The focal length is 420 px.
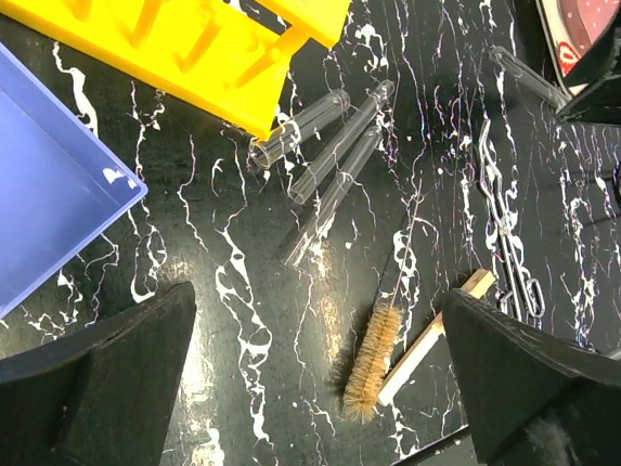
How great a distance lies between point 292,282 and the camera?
0.33 meters

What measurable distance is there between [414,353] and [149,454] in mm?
301

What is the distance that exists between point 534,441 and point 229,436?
0.25 metres

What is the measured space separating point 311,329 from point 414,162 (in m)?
0.19

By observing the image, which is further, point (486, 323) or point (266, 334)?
point (266, 334)

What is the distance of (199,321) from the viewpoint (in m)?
0.29

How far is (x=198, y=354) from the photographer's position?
287mm

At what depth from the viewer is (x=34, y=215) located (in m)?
0.24

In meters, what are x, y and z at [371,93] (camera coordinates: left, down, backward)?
(-0.055, -0.125, -0.381)

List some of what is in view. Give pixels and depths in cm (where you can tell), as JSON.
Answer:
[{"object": "tubes", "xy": [335, 155], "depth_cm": 35.5}, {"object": "stick", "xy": [432, 341], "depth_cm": 38.6}, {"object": "rack", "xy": [194, 31]}, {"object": "brush", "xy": [372, 358], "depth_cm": 33.7}]

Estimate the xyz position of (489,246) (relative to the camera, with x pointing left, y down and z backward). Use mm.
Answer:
(-193, 15, -448)

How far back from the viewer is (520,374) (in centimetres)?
8.9

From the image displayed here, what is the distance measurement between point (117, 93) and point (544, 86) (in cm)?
49.5

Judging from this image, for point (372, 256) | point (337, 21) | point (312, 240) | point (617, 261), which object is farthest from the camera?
point (617, 261)

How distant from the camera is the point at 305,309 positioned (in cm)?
33.1

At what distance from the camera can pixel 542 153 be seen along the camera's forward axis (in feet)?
1.68

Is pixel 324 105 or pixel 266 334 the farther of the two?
pixel 324 105

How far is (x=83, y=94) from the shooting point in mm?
265
